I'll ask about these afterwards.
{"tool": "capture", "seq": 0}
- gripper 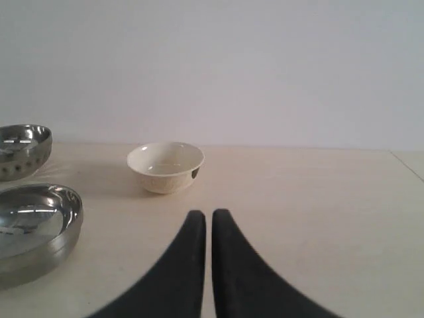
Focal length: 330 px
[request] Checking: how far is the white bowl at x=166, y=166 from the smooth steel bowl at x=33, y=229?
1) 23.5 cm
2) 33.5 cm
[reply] 1
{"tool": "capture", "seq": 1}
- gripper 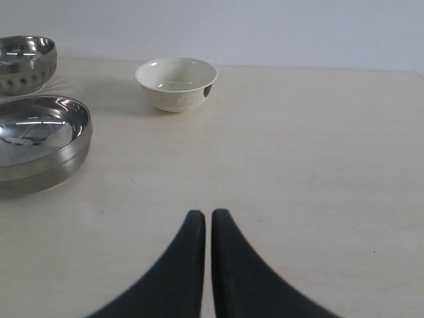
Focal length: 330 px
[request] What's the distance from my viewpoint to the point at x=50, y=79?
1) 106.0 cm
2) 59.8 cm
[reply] 2
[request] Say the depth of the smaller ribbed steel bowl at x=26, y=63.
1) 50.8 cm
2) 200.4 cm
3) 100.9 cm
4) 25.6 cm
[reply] 1
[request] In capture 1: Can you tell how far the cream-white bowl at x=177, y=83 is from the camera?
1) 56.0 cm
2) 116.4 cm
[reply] 1
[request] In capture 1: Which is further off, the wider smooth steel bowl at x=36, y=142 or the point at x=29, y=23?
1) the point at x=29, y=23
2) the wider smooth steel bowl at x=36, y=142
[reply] 1
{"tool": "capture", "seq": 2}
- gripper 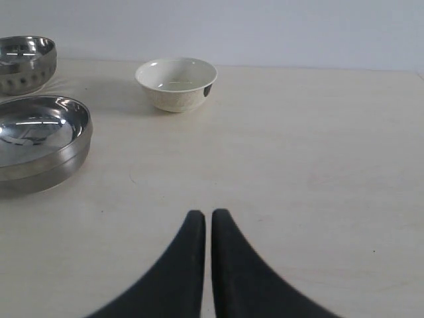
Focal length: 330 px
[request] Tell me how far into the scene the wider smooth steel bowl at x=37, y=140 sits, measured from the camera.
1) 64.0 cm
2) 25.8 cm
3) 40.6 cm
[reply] 3
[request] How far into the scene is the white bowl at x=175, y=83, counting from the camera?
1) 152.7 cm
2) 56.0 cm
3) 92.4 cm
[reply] 2
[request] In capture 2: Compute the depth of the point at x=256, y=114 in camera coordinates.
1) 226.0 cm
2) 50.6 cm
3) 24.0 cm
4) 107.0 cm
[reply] 2
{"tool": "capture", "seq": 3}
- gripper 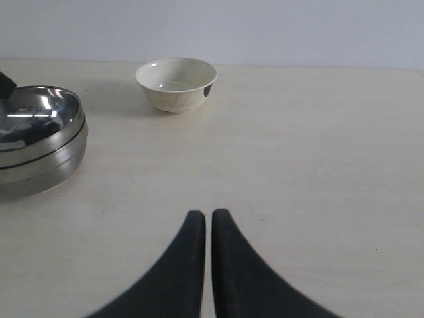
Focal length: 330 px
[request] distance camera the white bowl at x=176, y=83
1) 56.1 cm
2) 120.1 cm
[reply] 1
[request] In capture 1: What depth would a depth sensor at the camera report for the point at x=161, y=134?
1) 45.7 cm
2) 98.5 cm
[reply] 1
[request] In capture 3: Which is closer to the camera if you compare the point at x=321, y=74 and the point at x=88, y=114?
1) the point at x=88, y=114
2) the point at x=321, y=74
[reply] 1
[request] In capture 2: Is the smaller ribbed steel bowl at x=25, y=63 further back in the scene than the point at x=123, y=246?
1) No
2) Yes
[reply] 2
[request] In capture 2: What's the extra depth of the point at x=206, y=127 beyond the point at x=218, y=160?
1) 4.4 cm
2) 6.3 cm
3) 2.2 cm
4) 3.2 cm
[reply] 2
